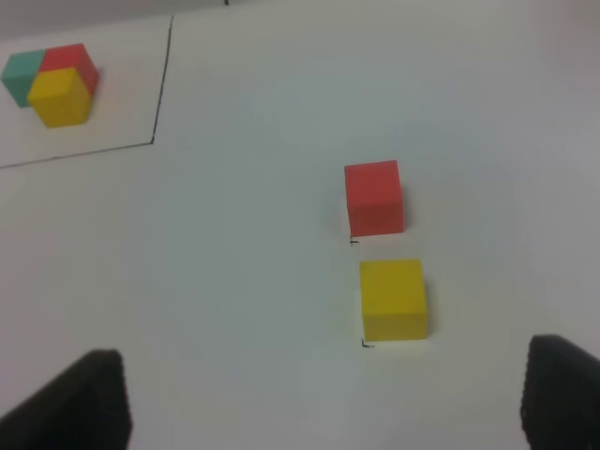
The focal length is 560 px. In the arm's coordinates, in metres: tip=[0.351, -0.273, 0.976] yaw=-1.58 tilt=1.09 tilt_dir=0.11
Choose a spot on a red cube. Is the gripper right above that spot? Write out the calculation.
Red cube: at (374, 197)
Where the gripper would land: below the picture
Offset right in the picture ≈ 0.008 m
Offset up in the picture ≈ 0.223 m
Picture right, in the arm's axes = (cos(yaw), sin(yaw)) = (cos(-1.58), sin(-1.58)) = (-0.009, -1.000)
Picture up, in the arm's axes = (-sin(yaw), cos(yaw)) = (1.000, -0.009)
Move = offset right * picture right + offset up * picture up = 0.008 * (-0.009, -1.000) + 0.223 * (1.000, -0.009) = (0.223, -0.010) m
Goal = tip + move = (0.351, -0.273) + (0.223, -0.010) = (0.574, -0.283) m
Length of the move = sqrt(0.223^2 + (-0.010)^2) = 0.223 m
Lined up (within 0.02 m)? 0.223 >= 0.02, so no
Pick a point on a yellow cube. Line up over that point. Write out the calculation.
Yellow cube: at (393, 298)
Where the gripper would land: below the picture
Offset right in the picture ≈ 0.011 m
Offset up in the picture ≈ 0.139 m
Picture right, in the arm's axes = (cos(yaw), sin(yaw)) = (cos(-1.58), sin(-1.58)) = (-0.009, -1.000)
Picture up, in the arm's axes = (-sin(yaw), cos(yaw)) = (1.000, -0.009)
Move = offset right * picture right + offset up * picture up = 0.011 * (-0.009, -1.000) + 0.139 * (1.000, -0.009) = (0.139, -0.012) m
Goal = tip + move = (0.351, -0.273) + (0.139, -0.012) = (0.490, -0.285) m
Length of the move = sqrt(0.139^2 + (-0.012)^2) = 0.140 m
Already lined up (within 0.02 m)? 0.140 >= 0.02, so no
